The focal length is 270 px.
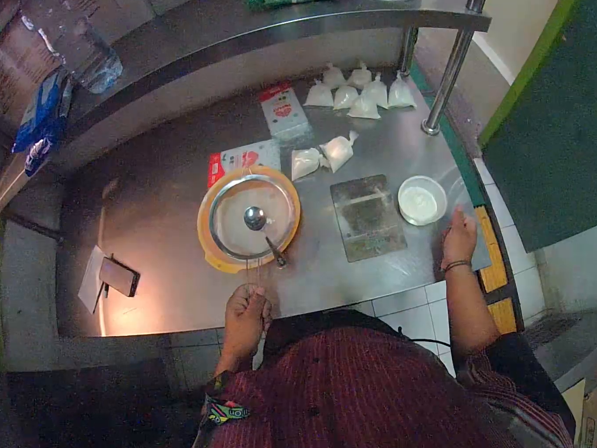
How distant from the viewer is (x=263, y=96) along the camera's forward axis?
2.490 feet

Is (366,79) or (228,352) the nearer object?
(228,352)

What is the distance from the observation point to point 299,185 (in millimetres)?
649

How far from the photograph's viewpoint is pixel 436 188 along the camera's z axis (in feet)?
1.814

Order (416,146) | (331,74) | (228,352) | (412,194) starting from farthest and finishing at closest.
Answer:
(331,74), (416,146), (412,194), (228,352)

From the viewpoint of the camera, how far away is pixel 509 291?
1.112m

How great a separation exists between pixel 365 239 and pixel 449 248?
0.185 metres

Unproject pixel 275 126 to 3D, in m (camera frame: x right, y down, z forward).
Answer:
(-0.069, -0.273, 0.727)

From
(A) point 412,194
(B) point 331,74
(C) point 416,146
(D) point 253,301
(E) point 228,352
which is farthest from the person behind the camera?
(B) point 331,74

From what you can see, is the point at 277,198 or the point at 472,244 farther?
the point at 277,198

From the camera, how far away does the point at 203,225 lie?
559 mm

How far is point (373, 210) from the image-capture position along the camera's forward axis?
1.974ft

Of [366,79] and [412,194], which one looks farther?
[366,79]

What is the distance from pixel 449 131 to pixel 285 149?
1432mm

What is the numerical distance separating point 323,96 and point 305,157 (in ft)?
0.758

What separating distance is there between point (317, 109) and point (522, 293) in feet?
4.574

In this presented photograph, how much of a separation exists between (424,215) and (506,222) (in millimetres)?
1079

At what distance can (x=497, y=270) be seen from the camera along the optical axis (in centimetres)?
115.2

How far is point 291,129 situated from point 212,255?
15.93 inches

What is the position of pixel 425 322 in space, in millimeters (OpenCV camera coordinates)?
(588, 464, 1107)

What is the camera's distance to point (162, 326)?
607 millimetres

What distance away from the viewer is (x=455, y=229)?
1.535 ft

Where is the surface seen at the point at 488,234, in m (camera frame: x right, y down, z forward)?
(1.046, 0.050, 1.234)
